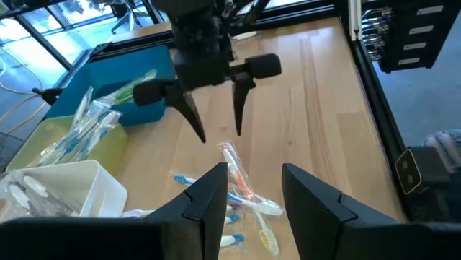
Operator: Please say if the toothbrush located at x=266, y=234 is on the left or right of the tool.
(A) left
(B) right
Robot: B
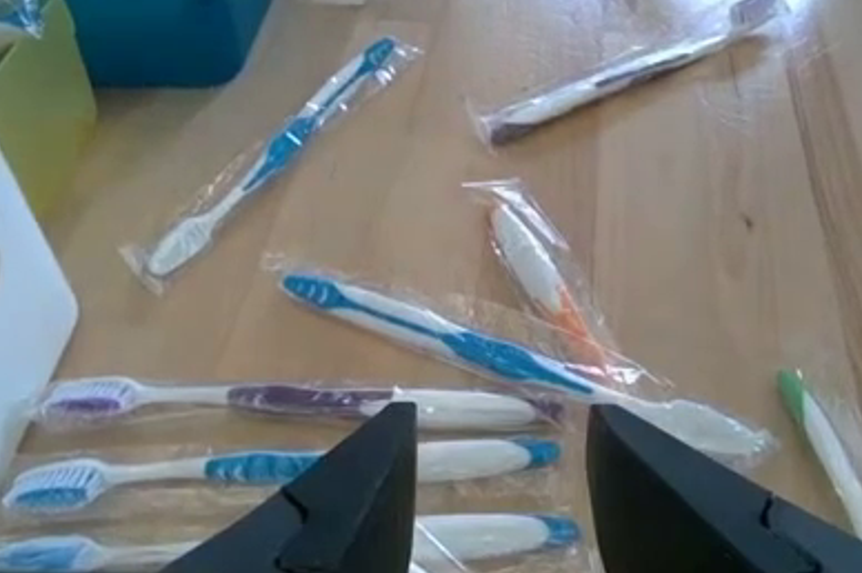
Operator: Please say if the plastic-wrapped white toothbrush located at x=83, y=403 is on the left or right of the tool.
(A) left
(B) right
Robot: A
